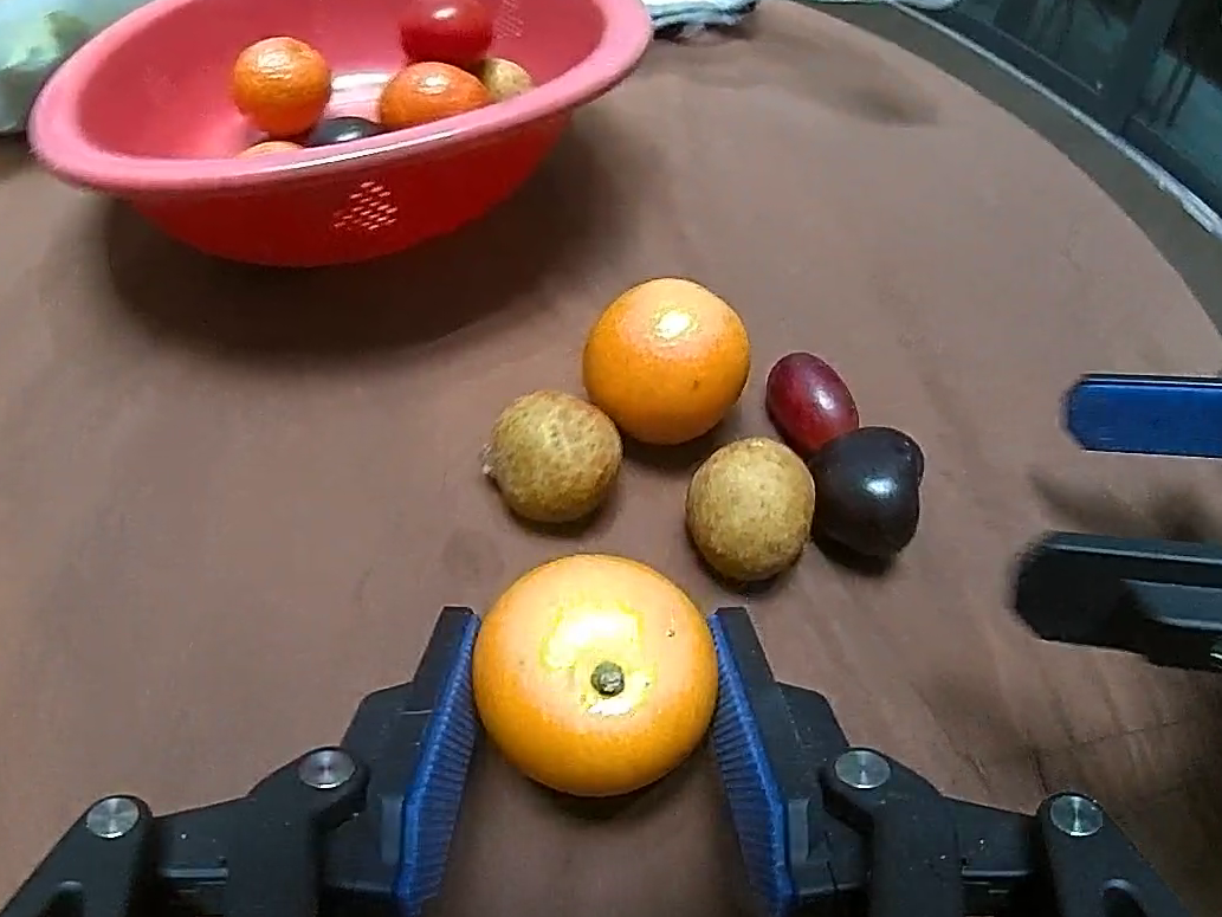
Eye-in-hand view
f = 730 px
Q: If this image were a map with north pointing up, which of the small red fruit at pixel (807, 399) or the red tomato at pixel (452, 31) would lie further north?
A: The red tomato.
Q: With one ping from a sonar on the camera, would it pick up the echo off the mandarin at pixel (282, 78) after the one off the orange at pixel (597, 666)?
A: Yes.
Q: Which side edge, left or right, could the small red fruit at pixel (807, 399) reach with the shorter sideways trip?
A: Right.
Q: Suppose you list the objects from nearest to farthest relative to the camera. Is the orange at pixel (597, 666) listed later than the red tomato at pixel (452, 31)?
A: No.
Q: Reading the objects left to right like words in a sentence, does the mandarin at pixel (282, 78) come after or before the small red fruit at pixel (807, 399)?
A: Before.
Q: Turned upside down by a half turn, would the image show the red bowl at pixel (137, 121) in its left half?
A: No.
